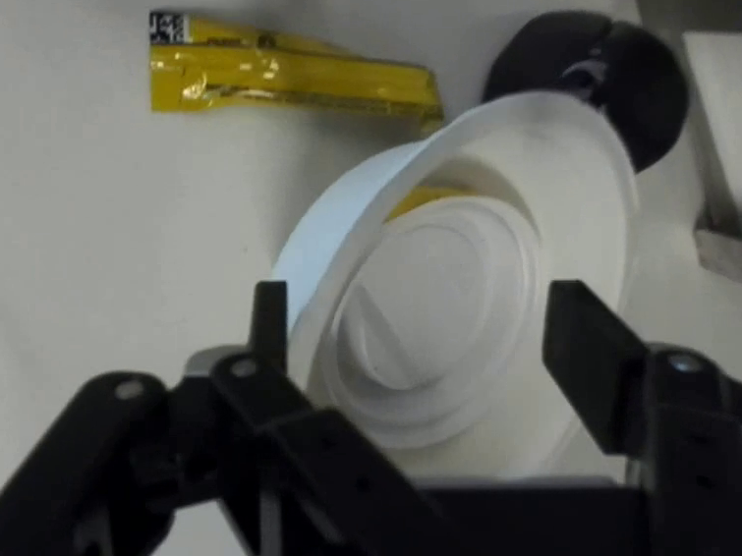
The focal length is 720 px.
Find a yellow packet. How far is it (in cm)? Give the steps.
Location: (223, 64)
Edge pixels: (150, 61), (434, 80)
Apparent size = sqrt((434 - 150)^2 + (80 - 61)^2) = 285 px
Real size ≈ 9.2 cm
Distance from the camera = focal length * real size / apparent size = 720 * 9.2 / 285 = 23.2 cm
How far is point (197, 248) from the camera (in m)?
0.250
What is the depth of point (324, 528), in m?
0.084
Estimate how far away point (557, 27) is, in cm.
24.6
